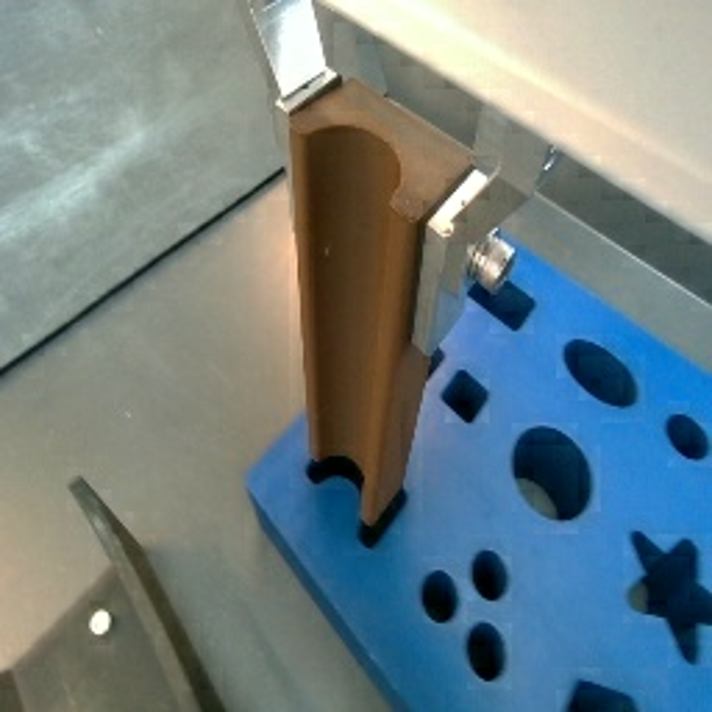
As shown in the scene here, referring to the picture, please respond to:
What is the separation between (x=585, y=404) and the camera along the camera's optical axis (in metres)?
0.257

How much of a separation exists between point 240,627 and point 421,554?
0.374 ft

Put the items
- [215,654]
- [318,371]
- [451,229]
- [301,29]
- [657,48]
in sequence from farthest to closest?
[215,654]
[318,371]
[301,29]
[451,229]
[657,48]

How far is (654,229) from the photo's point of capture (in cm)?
37.2

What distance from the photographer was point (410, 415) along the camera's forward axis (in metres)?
0.171

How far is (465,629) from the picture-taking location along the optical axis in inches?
7.97

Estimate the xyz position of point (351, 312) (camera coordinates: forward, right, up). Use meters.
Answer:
(0.159, 0.001, 0.012)

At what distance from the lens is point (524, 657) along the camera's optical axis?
0.196 m

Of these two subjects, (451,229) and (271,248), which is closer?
(451,229)

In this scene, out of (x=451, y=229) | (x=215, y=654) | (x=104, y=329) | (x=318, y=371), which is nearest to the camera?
(x=451, y=229)

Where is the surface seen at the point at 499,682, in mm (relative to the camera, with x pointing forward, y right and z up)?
(192, 68, -110)

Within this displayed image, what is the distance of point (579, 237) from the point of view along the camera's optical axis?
0.399 m

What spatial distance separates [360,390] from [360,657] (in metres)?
0.115

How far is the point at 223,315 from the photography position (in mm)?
366

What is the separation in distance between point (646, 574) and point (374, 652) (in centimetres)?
15.4

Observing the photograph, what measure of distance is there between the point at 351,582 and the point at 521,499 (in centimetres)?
9.6

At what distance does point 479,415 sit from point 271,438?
0.144 meters

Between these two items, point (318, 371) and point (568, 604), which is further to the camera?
point (568, 604)

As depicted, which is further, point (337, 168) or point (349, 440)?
point (349, 440)

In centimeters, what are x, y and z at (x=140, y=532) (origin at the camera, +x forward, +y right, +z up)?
(28.0, -13.5, -8.6)

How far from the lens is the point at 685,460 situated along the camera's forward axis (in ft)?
0.784

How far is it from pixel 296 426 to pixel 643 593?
0.212 metres

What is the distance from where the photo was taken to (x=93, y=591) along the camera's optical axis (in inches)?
10.28
